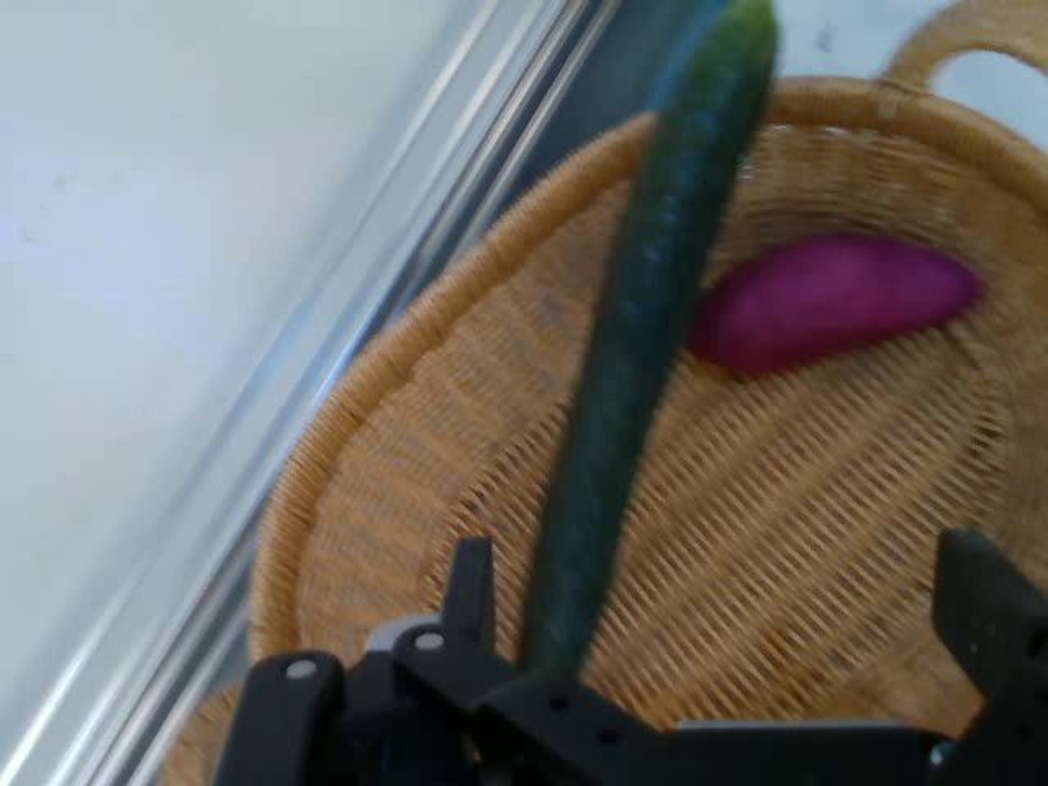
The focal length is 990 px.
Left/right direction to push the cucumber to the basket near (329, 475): left.
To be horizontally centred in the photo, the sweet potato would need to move left.
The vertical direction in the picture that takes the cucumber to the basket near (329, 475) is down.
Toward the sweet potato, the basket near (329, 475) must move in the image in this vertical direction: up.
